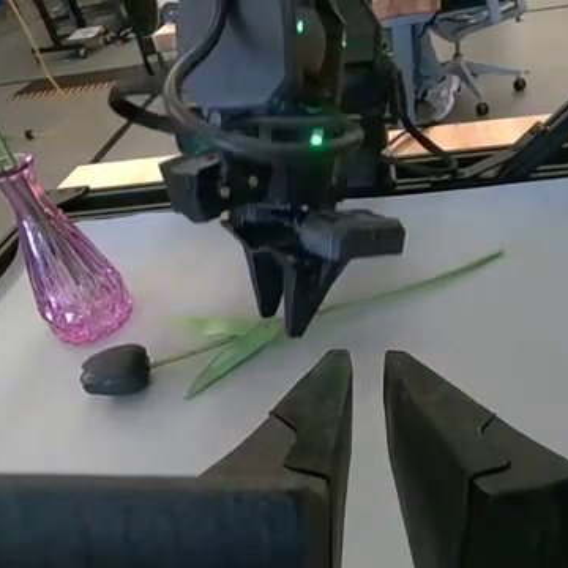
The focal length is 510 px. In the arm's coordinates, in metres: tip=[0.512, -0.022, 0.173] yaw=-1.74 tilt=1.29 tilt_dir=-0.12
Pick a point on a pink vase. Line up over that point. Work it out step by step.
Pink vase: at (67, 269)
Going straight down, the gripper lands: below the image
Offset right in the image ≈ -0.225 m
Offset up in the image ≈ 0.240 m
Image right, in the arm's axes = (cos(yaw), sin(yaw)) = (cos(-1.74), sin(-1.74)) = (-0.168, -0.986)
Image up, in the arm's axes = (-sin(yaw), cos(yaw)) = (0.986, -0.168)
Move = offset right * image right + offset up * image up = -0.225 * (-0.168, -0.986) + 0.240 * (0.986, -0.168) = (0.274, 0.182) m
Target = tip + move = (0.512, -0.022) + (0.274, 0.182) = (0.786, 0.160) m
Length of the move = sqrt(0.274^2 + 0.182^2) = 0.329 m
Lined up before moving (within 0.02 m)? 0.329 >= 0.02, so no
